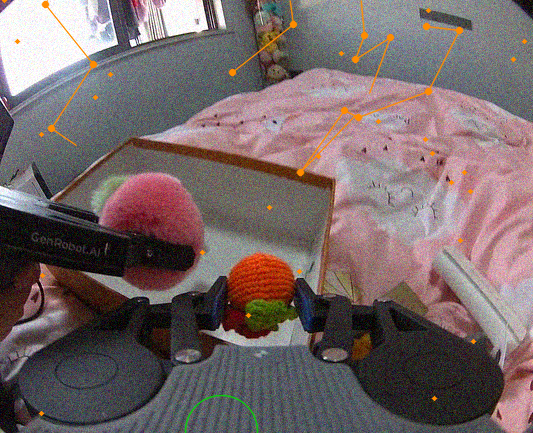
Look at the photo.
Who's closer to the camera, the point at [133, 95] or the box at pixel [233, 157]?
The box at pixel [233, 157] is the nearer one.
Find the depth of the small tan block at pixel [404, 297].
Maybe 20.8 cm.
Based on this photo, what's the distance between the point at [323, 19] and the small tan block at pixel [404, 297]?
I get 226.4 cm.
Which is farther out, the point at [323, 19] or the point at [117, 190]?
That would be the point at [323, 19].
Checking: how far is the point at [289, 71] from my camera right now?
It's 202.5 cm away.
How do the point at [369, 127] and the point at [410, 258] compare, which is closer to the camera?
It's the point at [410, 258].
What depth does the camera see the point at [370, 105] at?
I'd estimate 64.3 cm.
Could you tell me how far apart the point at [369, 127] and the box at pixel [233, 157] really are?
~44.3 cm
